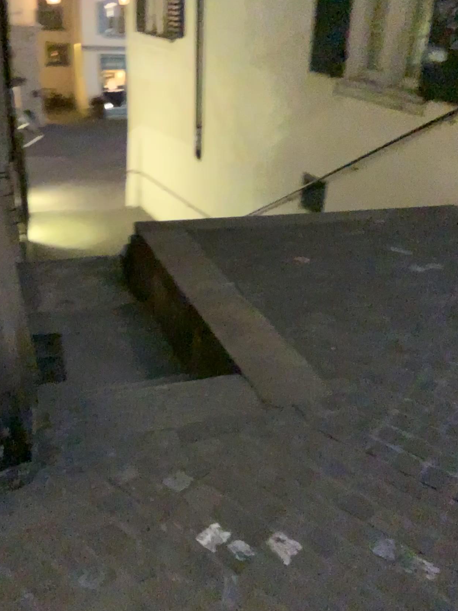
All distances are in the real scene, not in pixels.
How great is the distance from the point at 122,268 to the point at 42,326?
1096mm

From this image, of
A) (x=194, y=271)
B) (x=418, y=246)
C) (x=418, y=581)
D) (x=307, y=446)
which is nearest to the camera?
(x=418, y=581)

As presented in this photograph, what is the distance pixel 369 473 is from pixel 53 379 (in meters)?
1.54

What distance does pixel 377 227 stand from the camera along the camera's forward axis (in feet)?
15.4

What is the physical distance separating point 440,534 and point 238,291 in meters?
1.91

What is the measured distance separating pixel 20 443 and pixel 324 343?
1493 mm

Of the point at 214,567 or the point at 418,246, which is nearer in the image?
the point at 214,567

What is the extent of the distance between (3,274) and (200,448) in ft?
2.95

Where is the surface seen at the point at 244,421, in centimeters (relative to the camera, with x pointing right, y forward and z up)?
(6, 227, -45)

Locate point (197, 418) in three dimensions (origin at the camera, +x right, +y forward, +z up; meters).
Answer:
(-0.12, 2.28, -0.44)

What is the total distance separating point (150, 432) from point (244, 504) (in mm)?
514

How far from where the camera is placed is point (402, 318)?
313cm

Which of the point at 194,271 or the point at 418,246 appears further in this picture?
the point at 418,246

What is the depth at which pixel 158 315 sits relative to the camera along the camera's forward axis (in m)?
4.07

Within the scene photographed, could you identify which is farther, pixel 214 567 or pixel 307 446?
pixel 307 446

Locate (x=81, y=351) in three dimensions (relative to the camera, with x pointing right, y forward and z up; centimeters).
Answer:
(-92, 367, -29)

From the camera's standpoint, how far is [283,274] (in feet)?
12.0

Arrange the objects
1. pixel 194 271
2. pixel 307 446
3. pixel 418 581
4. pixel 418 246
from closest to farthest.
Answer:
pixel 418 581 < pixel 307 446 < pixel 194 271 < pixel 418 246

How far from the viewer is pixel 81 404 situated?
233cm

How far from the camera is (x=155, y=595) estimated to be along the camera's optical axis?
149cm

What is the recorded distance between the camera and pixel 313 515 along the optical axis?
1806 millimetres

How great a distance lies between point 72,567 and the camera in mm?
1545

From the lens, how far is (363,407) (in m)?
2.37
